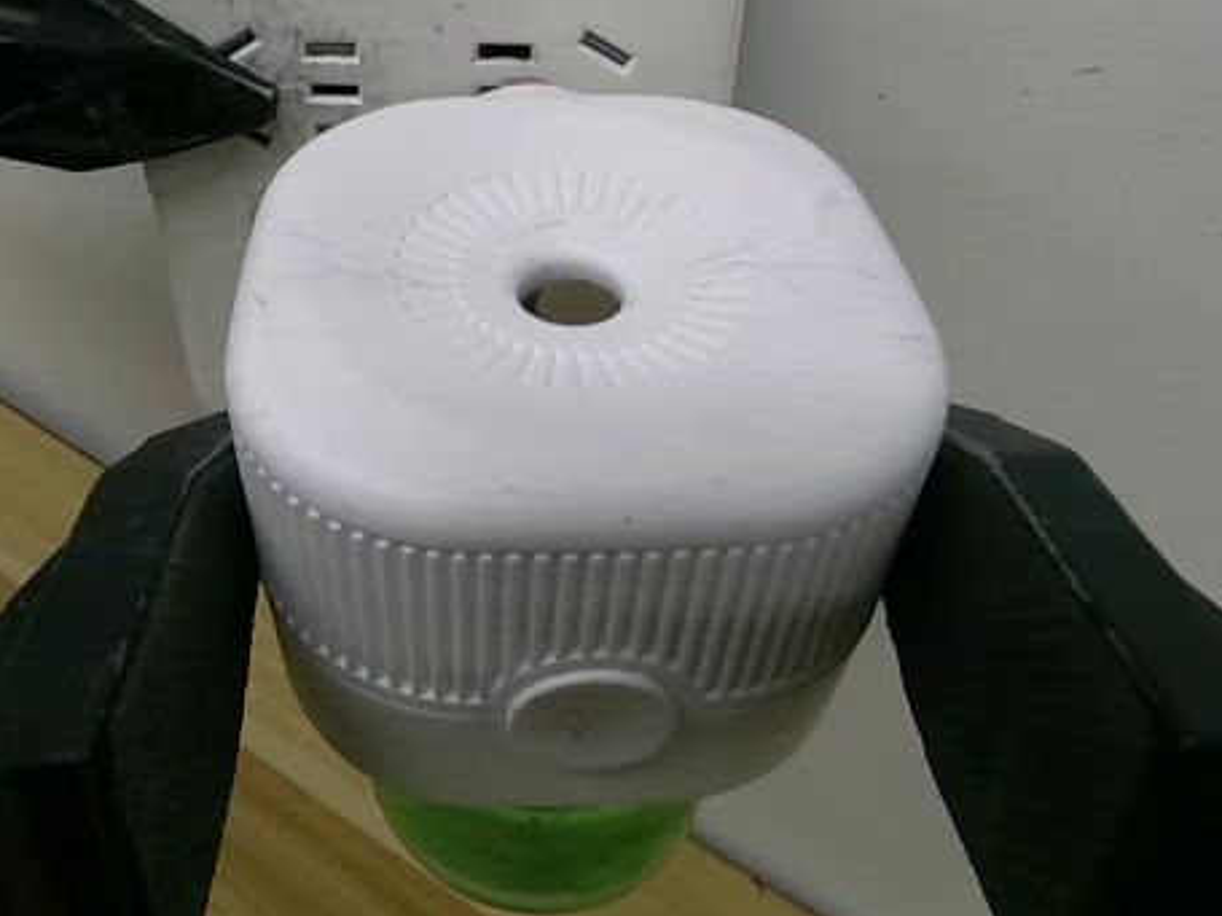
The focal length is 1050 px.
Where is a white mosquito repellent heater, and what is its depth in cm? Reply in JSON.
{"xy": [578, 377], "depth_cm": 7.8}
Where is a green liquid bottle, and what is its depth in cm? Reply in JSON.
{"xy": [535, 860], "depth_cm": 10.1}
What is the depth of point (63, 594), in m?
0.069
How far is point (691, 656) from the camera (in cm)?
7.8
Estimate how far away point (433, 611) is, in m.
0.075
